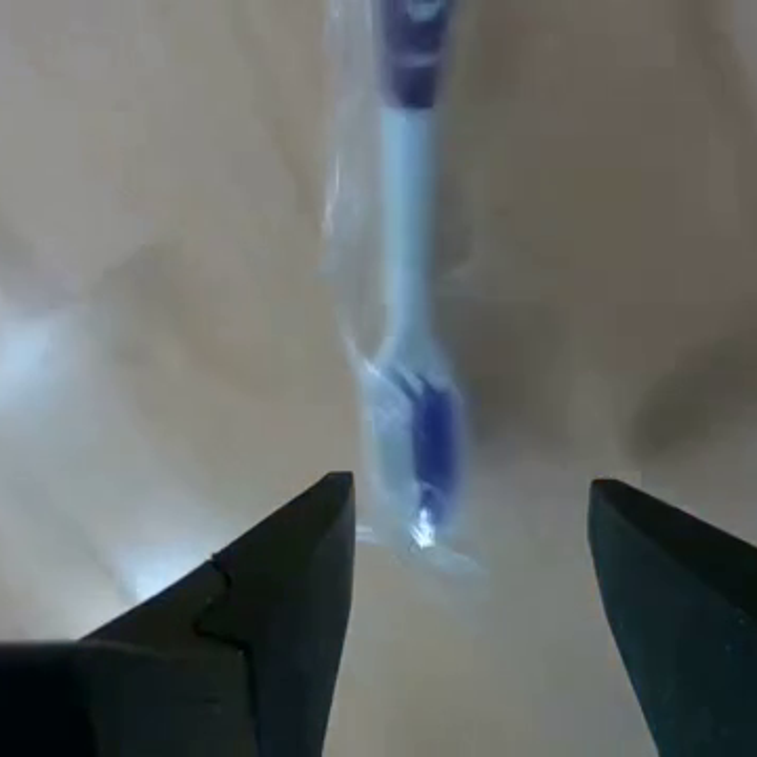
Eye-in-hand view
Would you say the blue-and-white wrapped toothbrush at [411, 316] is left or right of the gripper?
left

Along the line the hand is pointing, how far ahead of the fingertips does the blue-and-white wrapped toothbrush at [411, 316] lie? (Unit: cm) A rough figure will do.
1

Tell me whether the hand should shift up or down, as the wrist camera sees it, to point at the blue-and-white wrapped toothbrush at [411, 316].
up

